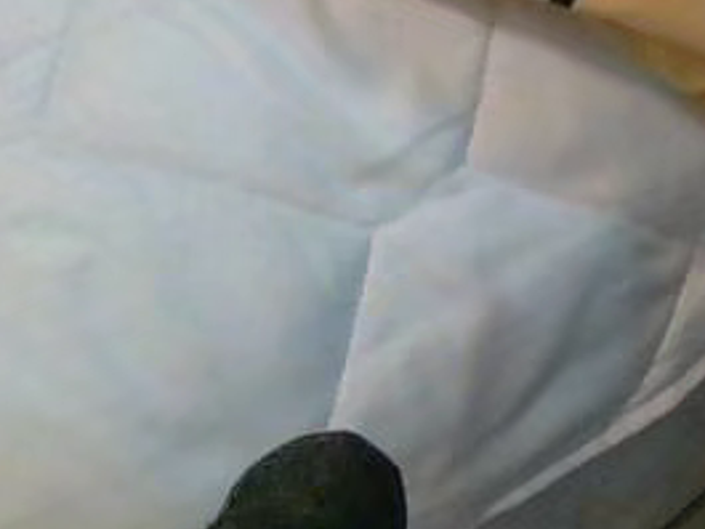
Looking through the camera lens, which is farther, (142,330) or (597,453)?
(597,453)

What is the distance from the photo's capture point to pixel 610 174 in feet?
1.06

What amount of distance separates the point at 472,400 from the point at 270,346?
0.209 ft

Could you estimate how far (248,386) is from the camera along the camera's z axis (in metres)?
0.29

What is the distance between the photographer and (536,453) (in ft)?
1.13

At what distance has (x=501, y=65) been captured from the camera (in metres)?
0.32

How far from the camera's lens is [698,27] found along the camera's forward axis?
28.9cm

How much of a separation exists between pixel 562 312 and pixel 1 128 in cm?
16.3

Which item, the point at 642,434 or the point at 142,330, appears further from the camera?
the point at 642,434

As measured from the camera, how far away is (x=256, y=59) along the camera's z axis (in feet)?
1.02

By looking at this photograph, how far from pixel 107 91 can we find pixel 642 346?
17.9cm

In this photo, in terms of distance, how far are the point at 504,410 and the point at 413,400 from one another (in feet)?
0.11

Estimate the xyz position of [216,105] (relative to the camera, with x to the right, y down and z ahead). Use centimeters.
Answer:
(-3.5, -4.2, 30.8)

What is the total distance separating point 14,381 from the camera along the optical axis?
0.931ft

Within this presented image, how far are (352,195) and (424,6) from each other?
0.192 feet

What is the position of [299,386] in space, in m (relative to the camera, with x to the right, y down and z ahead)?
(-0.014, 0.033, 0.294)

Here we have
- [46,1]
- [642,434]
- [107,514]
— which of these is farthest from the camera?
[642,434]

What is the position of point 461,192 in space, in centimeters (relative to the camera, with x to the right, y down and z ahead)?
(3.1, -2.0, 30.9)

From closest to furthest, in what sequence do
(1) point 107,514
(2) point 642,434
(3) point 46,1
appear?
(1) point 107,514 → (3) point 46,1 → (2) point 642,434

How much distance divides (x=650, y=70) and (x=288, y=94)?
106 millimetres

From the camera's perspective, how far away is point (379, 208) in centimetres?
30.4

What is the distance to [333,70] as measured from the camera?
31.1 centimetres

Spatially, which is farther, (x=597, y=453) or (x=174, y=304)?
(x=597, y=453)
